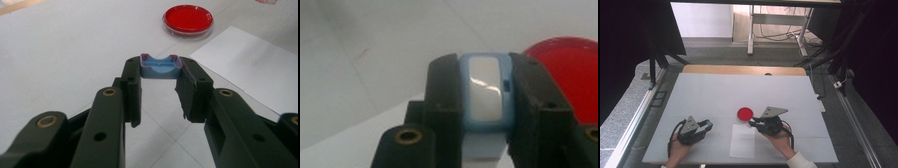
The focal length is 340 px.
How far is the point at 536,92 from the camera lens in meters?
0.071

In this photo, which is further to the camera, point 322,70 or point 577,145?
point 322,70

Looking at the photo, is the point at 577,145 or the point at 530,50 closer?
the point at 577,145

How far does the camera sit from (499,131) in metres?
0.079

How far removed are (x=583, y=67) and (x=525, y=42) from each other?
49 millimetres

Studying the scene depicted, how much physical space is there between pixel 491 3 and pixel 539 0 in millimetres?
39

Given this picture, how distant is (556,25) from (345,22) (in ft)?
0.558

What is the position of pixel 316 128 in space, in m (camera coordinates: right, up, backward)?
(-0.086, -0.028, -0.221)

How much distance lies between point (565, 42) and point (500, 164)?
9.3 centimetres

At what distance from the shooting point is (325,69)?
250 millimetres

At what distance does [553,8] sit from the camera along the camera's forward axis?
0.265 m

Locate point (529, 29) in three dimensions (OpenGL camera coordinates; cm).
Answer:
(6.1, 4.2, -25.5)

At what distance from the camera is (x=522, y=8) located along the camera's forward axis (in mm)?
269

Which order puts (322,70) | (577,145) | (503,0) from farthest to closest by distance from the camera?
(503,0) → (322,70) → (577,145)

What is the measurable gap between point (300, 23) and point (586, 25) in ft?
0.760

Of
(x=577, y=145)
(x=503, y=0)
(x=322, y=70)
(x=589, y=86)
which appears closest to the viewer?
(x=577, y=145)

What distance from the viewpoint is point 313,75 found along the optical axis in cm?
24.8

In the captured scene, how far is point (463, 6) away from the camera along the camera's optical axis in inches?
10.88

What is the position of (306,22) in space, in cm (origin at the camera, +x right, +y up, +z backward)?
(-12.0, 5.2, -28.4)

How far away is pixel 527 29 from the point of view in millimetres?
255

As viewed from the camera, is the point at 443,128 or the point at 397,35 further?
the point at 397,35

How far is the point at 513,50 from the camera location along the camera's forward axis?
243 millimetres

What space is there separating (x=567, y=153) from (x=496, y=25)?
0.203 meters
